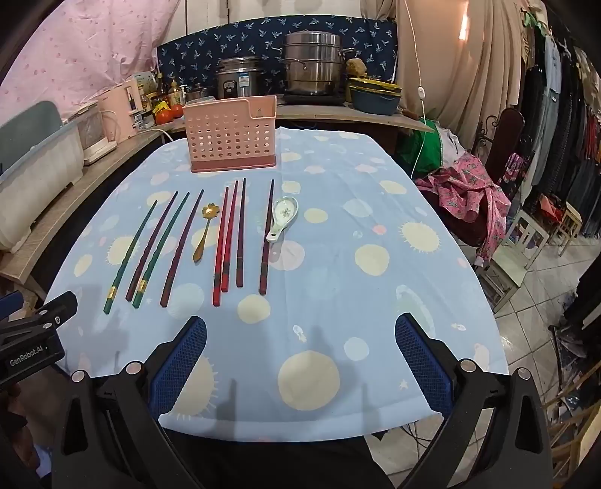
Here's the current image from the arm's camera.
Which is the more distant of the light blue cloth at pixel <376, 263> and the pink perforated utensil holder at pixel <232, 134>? pink perforated utensil holder
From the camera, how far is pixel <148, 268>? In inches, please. 10.2
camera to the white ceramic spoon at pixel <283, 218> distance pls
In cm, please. 32.8
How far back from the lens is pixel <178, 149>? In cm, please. 55.1
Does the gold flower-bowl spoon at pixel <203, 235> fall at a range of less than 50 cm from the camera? Yes.
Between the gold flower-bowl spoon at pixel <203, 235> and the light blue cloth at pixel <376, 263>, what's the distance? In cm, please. 23.2
